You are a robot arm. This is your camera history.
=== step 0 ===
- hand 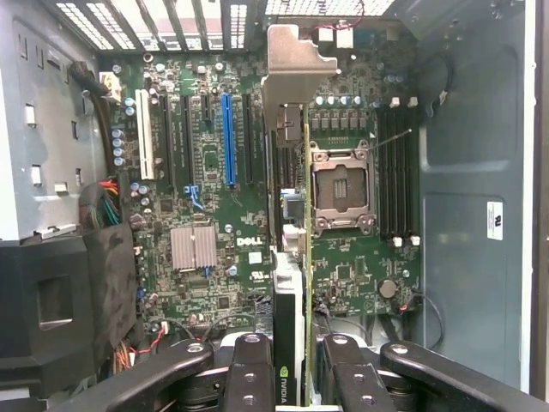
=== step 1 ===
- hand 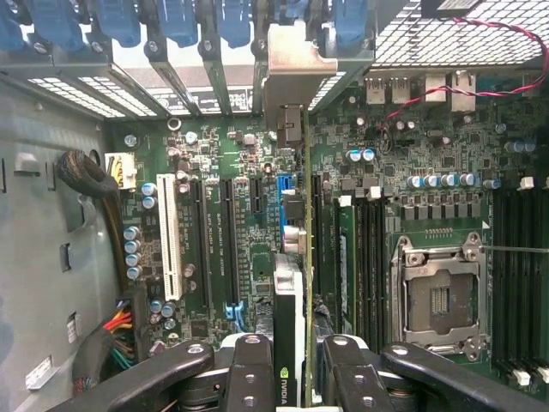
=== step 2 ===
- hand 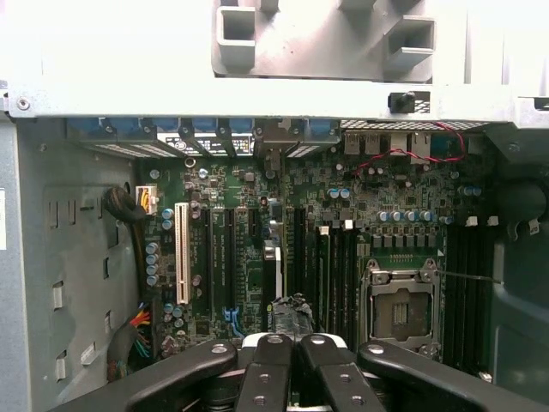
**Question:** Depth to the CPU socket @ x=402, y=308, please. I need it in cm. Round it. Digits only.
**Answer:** 31

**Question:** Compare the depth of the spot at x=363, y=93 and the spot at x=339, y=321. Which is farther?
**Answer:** spot at x=339, y=321

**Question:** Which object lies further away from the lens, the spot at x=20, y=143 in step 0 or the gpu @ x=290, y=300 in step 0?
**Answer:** spot at x=20, y=143 in step 0

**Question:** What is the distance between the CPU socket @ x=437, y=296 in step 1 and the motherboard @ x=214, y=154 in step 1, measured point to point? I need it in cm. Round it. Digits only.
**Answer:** 20

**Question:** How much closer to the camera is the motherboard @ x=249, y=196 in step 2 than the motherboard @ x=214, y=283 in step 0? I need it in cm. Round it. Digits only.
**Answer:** 6

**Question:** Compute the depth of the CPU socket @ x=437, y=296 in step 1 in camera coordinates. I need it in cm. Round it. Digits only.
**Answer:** 26

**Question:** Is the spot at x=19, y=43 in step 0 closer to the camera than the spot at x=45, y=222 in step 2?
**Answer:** no

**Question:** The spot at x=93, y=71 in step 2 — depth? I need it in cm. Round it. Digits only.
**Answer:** 30

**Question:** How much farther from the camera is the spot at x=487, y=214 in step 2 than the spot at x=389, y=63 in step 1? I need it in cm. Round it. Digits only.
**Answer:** 11

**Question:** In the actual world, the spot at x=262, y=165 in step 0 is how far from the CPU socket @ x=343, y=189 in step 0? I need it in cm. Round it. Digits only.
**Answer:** 9

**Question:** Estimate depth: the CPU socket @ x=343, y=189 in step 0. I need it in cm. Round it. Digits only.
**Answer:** 36

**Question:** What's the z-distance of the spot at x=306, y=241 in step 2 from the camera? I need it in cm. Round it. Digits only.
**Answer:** 30

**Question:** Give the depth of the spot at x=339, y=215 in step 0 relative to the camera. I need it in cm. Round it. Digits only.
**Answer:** 36

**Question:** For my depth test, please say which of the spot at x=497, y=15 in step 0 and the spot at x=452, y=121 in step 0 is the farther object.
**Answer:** spot at x=452, y=121 in step 0

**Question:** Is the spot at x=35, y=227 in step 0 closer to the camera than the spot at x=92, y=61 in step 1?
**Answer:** no

